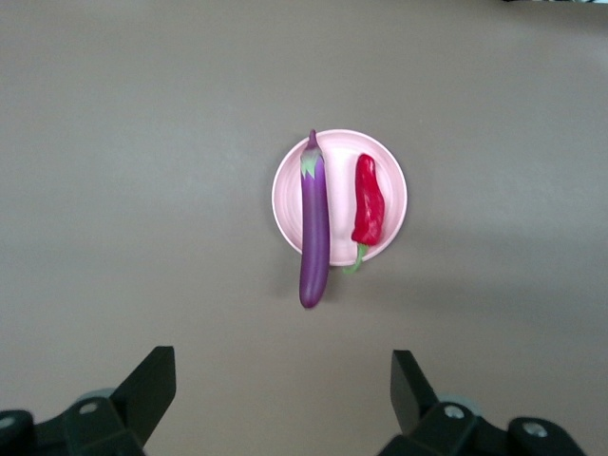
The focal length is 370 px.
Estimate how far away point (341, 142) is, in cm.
54.7
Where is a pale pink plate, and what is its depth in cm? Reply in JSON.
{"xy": [343, 146], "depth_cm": 55.0}
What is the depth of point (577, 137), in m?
0.541
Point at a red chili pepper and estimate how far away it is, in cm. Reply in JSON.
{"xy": [366, 235], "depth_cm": 52.6}
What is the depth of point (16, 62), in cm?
57.3
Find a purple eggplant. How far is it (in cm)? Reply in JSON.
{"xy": [315, 213], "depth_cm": 51.2}
